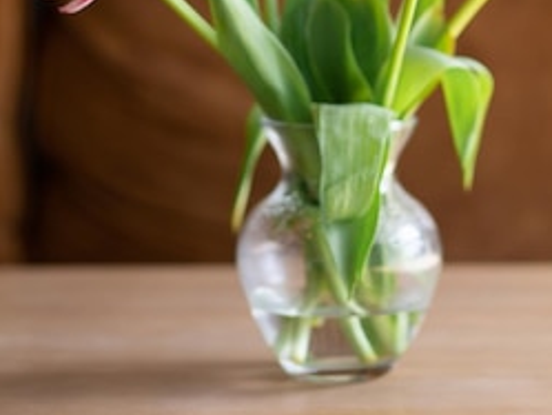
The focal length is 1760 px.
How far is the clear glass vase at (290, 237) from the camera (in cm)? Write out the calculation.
Edges: (305, 125), (305, 376)
Actual size ≈ 15.6 cm
Apparent size = 376 - 125 = 251 px
Distance from the camera = focal length · actual size / apparent size = 1760 · 15.6 / 251 = 109.4 cm
